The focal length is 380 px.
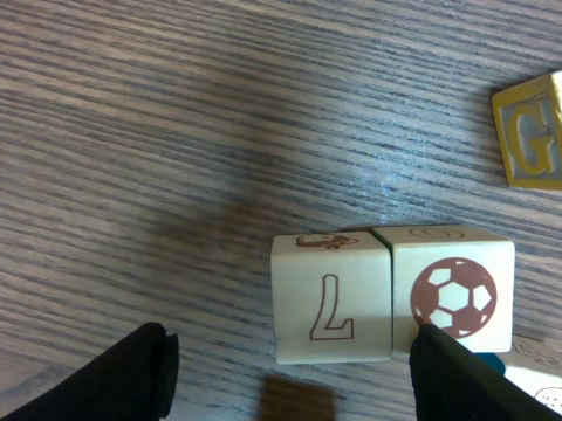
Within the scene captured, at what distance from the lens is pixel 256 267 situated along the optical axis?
12.8 centimetres

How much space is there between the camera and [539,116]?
97 mm

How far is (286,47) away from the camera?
0.121 m

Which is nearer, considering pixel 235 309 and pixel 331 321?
pixel 331 321

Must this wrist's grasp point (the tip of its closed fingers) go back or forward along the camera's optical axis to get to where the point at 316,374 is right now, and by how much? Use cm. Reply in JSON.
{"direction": "forward", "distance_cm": 3.5}

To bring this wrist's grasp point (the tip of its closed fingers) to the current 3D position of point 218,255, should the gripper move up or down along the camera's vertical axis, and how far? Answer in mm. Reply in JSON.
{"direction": "up", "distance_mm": 19}

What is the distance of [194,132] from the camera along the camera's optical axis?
125mm

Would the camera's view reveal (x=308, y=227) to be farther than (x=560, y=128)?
Yes

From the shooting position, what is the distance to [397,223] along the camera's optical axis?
0.404ft

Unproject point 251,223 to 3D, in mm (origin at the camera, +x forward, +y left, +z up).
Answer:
(126, 10, -4)

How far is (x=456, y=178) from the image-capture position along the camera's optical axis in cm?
12.1

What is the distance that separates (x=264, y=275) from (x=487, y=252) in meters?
0.067

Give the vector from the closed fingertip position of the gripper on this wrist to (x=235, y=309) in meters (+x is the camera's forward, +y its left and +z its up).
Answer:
(0.035, 0.015, 0.000)

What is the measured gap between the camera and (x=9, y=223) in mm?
130

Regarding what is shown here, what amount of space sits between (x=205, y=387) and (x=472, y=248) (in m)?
0.099

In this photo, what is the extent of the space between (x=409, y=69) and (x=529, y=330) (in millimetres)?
95

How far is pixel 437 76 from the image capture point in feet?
0.389

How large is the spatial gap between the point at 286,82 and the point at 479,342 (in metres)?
0.092

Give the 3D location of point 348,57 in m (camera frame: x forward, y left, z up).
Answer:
(0.120, -0.021, 0.048)

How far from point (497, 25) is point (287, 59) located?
0.066m

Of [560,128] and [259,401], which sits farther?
[259,401]

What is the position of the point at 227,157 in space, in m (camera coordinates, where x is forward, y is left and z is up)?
(0.125, 0.017, 0.017)

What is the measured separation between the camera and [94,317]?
0.434 ft

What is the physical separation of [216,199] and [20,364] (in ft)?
0.305

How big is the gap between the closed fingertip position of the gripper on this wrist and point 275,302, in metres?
0.011
